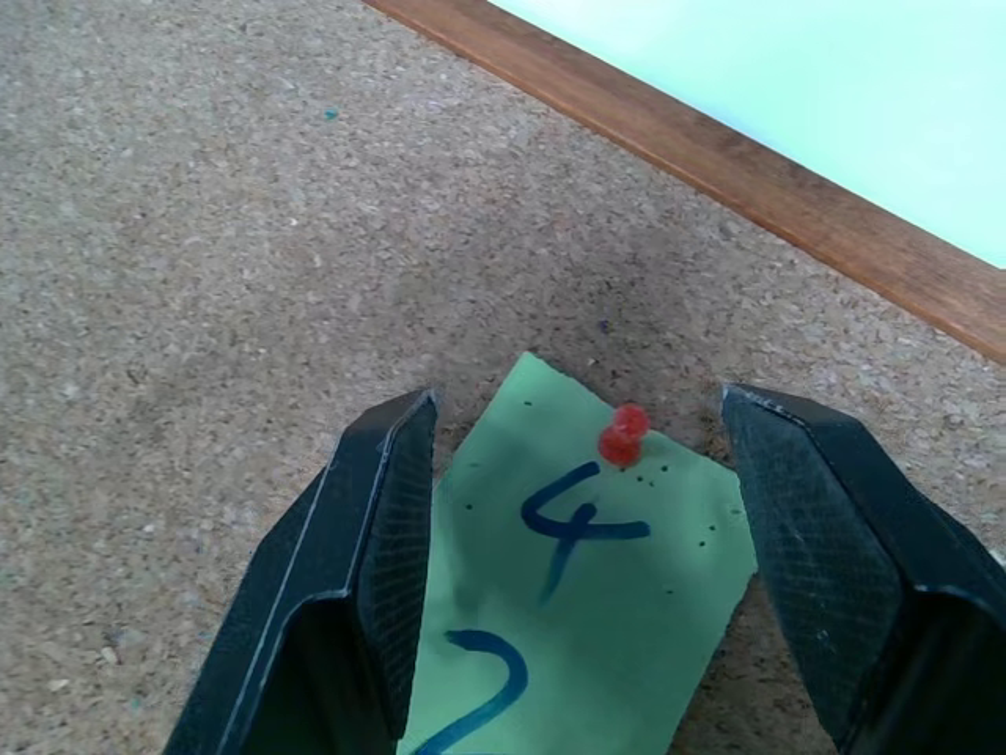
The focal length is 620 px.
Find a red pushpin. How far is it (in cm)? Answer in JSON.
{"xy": [621, 434], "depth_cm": 10.7}
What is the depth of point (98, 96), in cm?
15.3
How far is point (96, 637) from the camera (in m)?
0.10
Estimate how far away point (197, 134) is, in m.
0.15
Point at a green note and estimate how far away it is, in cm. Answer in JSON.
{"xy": [590, 631], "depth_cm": 9.7}
